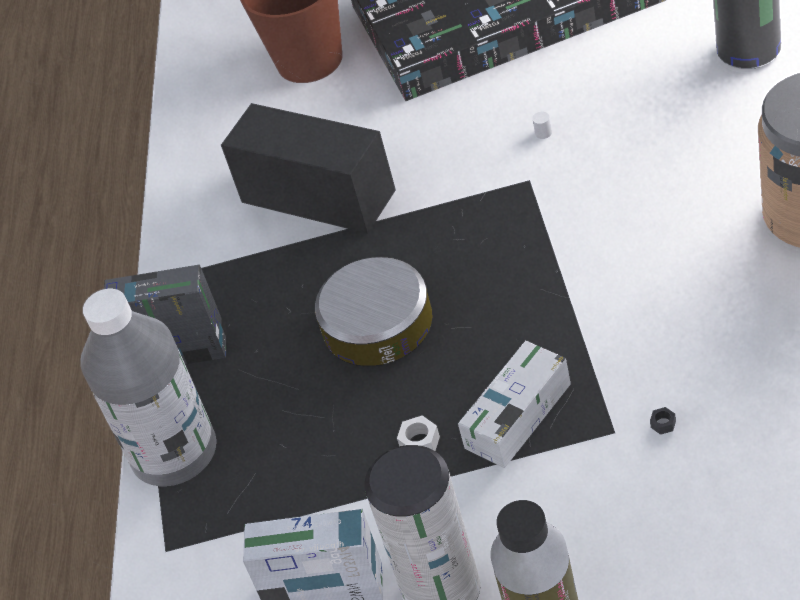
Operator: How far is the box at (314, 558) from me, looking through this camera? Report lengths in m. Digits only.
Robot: 1.17
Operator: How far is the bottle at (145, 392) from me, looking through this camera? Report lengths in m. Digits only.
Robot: 1.23
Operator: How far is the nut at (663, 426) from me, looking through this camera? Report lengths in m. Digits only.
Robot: 1.25
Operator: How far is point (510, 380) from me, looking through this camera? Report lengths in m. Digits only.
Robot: 1.27
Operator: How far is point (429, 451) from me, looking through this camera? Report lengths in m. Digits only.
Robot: 1.12
